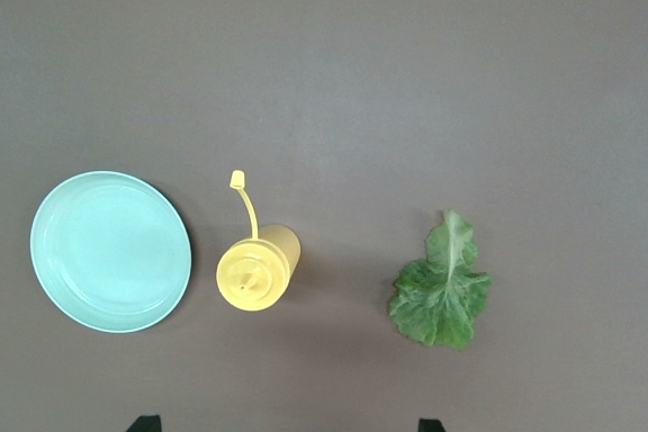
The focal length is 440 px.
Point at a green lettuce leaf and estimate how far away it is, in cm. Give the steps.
Pixel: (434, 307)
Endpoints: (414, 338), (476, 245)
Apparent span = √((476 − 414)² + (338 − 245)²) = 112 px
Real span ≈ 13.9 cm
Depth = focal length × real span / apparent span = 440 × 13.9 / 112 = 54.6 cm
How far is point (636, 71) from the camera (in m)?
0.48
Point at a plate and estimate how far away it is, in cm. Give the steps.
Pixel: (109, 240)
Endpoints: (30, 252), (190, 252)
Apparent span = 190 − 30 = 160 px
Real span ≈ 19.6 cm
Depth = focal length × real span / apparent span = 440 × 19.6 / 160 = 53.9 cm
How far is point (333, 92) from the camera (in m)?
0.50
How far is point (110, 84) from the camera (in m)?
0.51
